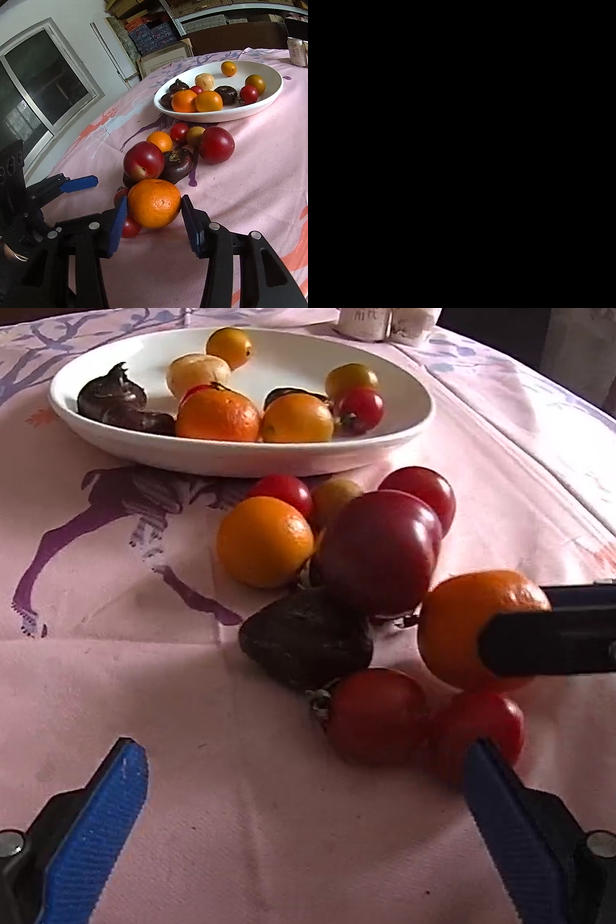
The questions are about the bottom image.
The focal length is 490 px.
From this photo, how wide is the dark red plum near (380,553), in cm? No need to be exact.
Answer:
~4 centimeters.
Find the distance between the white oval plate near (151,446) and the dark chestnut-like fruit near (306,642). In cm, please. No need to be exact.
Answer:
~13 centimeters.
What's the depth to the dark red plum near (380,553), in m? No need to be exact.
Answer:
~0.14 meters.
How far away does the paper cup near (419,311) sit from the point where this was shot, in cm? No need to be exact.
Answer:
~52 centimeters.
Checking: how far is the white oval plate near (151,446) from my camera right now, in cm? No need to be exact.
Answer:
~21 centimeters.
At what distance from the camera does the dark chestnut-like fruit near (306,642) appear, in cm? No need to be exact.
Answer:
~15 centimeters.
